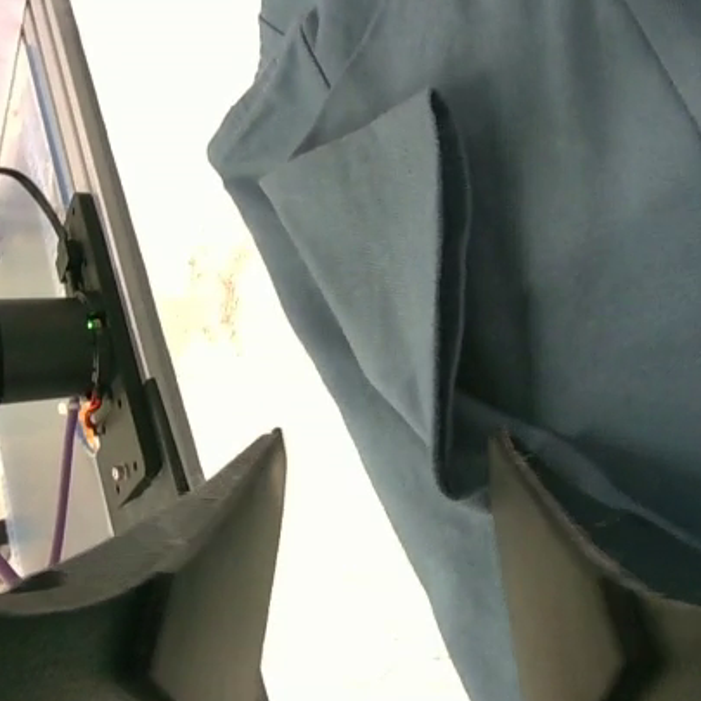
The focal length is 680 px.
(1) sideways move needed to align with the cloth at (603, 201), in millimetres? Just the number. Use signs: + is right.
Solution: 49
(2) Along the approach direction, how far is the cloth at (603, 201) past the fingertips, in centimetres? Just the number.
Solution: 4.4
